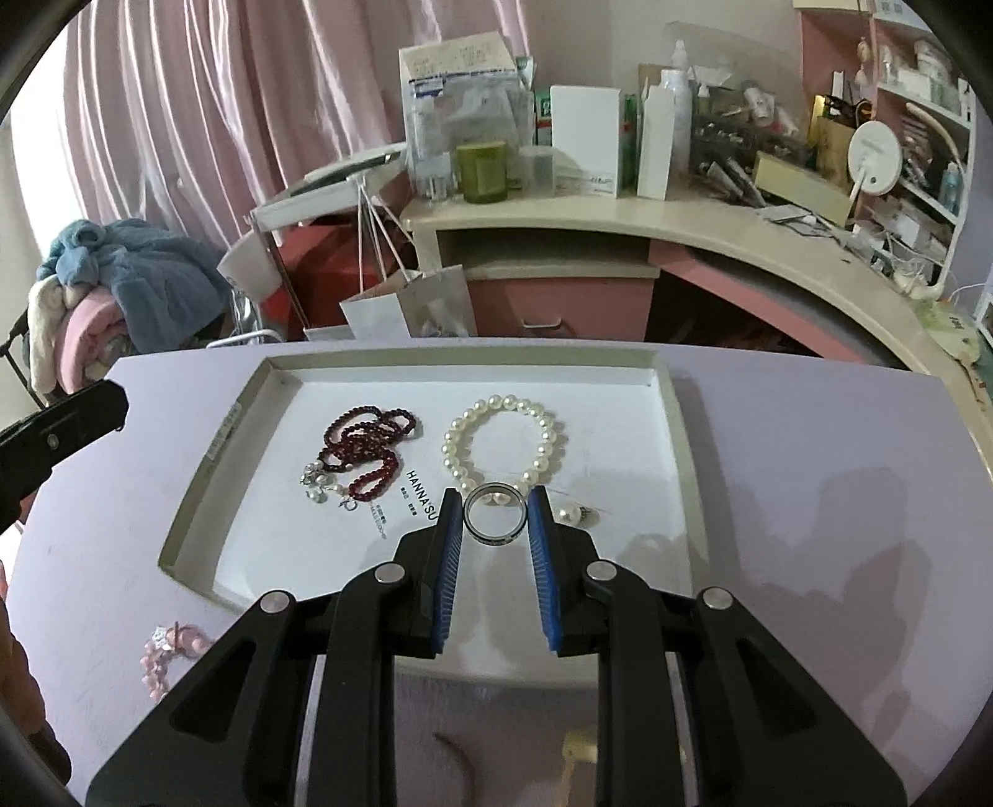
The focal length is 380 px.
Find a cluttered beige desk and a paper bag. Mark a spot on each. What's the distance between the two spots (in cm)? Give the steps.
Cluttered beige desk: pixel (621, 218), depth: about 48.6 cm
Paper bag: pixel (410, 305), depth: about 53.4 cm
Difference across the image: about 33.0 cm
Depth difference = 53.4 - 48.6 = 4.8 cm
Straight-line distance = sqrt(difference across the image^2 + depth difference^2) = sqrt(33.0^2 + 4.8^2) = 33.3 cm
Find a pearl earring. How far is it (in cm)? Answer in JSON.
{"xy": [568, 514], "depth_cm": 18.6}
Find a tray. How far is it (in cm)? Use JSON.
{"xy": [205, 472], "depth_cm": 20.4}
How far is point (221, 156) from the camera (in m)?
0.65
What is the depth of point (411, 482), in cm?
21.4
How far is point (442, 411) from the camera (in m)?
0.25
